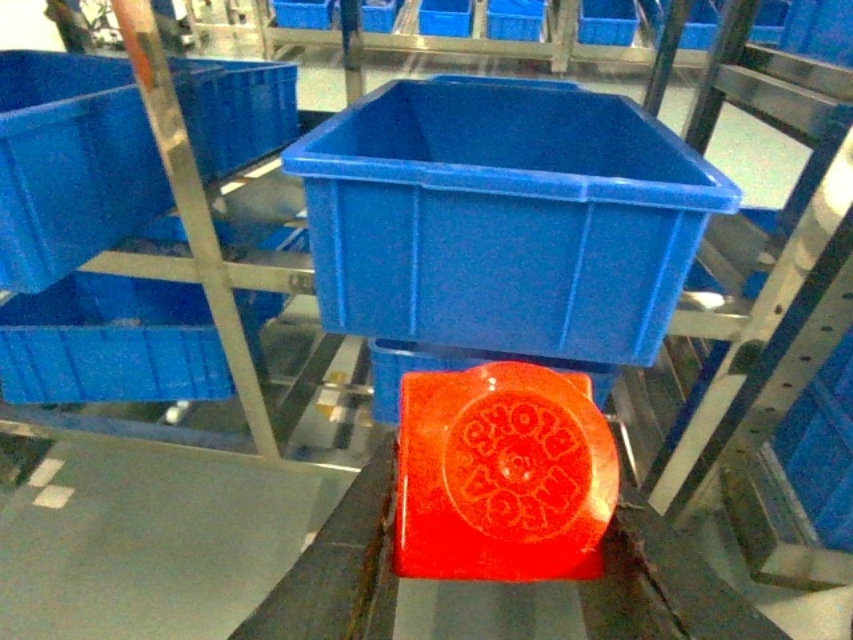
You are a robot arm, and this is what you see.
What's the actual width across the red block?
Around 3.1 cm.
